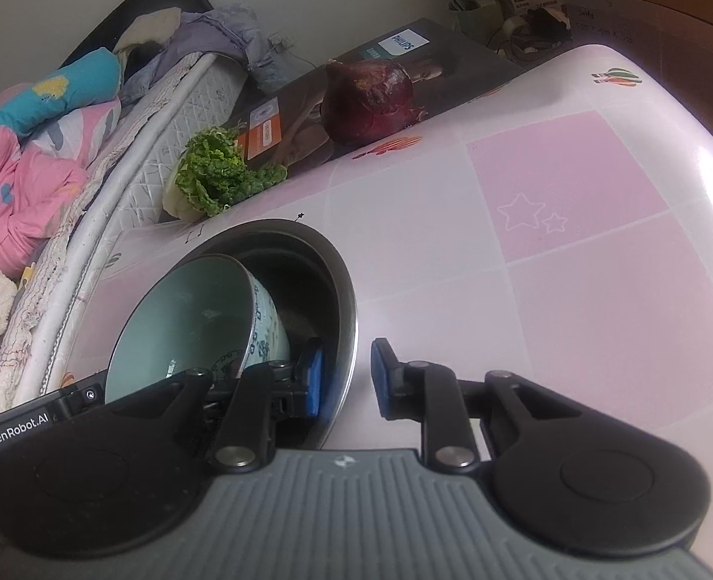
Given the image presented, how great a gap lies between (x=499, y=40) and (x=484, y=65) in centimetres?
95.3

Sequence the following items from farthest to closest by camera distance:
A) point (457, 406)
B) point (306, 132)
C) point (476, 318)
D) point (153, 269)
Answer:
point (306, 132) → point (153, 269) → point (476, 318) → point (457, 406)

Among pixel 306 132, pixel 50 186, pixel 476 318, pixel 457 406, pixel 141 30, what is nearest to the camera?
pixel 457 406

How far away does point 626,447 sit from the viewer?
0.051m

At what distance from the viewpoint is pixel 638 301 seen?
0.133 metres

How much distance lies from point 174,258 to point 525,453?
13.19 inches

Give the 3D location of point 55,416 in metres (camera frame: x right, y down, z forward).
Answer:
(-0.149, 0.068, 0.135)

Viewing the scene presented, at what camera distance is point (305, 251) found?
17.0 centimetres

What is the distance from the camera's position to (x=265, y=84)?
4.370 feet

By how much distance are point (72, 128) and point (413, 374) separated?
3.367 feet

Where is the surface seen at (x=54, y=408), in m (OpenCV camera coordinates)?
(-0.150, 0.064, 0.136)

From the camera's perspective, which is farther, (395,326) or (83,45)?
(83,45)

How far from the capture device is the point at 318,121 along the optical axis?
460mm

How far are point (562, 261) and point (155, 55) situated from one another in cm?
148.4

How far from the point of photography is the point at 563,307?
0.151 metres

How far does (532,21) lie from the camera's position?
903mm

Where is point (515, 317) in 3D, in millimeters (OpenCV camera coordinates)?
(73, 14, 160)

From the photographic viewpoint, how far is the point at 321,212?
257mm

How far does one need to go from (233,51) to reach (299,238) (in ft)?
4.023

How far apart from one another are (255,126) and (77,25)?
1.536 meters

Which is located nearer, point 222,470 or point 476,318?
point 222,470

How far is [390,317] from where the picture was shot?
0.191 m

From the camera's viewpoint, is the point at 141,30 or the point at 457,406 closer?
the point at 457,406
